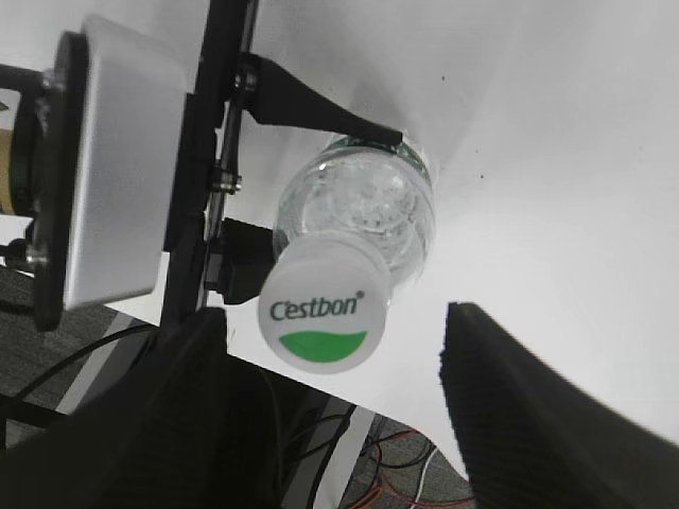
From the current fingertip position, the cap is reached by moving 0.3cm left, 0.6cm up and 0.2cm forward.
